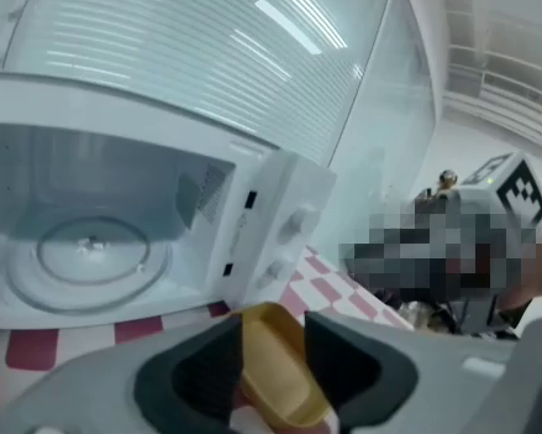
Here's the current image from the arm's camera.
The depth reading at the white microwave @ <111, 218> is 301 millimeters.
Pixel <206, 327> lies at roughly 86 millimeters from the camera.
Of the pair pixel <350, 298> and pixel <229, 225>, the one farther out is pixel <350, 298>.
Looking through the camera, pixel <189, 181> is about 302 millimeters away.
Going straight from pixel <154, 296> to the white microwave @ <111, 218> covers 214 millimeters.
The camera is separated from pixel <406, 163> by 1850 millimeters.
